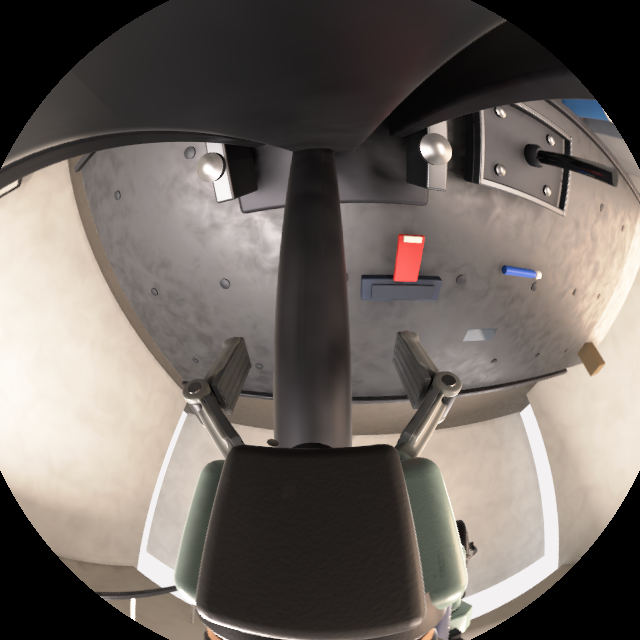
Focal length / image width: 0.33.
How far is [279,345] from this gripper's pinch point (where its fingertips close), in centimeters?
2.8

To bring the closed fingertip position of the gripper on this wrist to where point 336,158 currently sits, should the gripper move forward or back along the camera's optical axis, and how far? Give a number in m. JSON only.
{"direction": "forward", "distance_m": 0.133}

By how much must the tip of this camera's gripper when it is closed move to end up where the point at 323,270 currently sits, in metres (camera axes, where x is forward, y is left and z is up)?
(0.009, -0.002, 0.053)

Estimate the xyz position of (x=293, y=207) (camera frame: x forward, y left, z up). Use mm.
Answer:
(166, 23, 98)

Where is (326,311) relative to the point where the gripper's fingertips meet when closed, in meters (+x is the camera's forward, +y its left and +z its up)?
(0.001, -0.004, 0.025)

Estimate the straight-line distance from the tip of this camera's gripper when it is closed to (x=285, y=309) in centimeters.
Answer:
3.6

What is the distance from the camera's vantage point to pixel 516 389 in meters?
2.22

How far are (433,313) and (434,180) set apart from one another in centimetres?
35.3

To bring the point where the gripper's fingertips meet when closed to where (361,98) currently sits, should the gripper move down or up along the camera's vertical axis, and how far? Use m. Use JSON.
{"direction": "up", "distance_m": 0.097}

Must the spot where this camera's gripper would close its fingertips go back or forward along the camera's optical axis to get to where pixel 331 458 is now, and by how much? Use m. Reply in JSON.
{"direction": "back", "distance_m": 0.105}

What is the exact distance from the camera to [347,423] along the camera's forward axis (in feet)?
0.42

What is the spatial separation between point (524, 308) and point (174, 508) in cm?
495.3

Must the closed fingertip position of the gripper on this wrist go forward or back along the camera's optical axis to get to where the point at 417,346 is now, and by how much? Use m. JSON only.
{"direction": "back", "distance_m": 0.024}

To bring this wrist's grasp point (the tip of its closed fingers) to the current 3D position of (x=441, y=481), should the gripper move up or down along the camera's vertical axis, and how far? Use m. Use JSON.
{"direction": "down", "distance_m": 0.024}

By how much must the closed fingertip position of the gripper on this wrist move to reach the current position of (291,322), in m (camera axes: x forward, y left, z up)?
(0.001, 0.019, 0.018)

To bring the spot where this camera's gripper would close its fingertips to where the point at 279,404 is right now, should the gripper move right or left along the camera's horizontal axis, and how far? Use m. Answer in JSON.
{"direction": "left", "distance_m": 0.026}

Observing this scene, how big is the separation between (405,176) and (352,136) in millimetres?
207

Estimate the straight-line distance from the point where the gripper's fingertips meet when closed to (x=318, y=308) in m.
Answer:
0.03

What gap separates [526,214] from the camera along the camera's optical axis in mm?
272

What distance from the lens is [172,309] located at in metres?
0.56
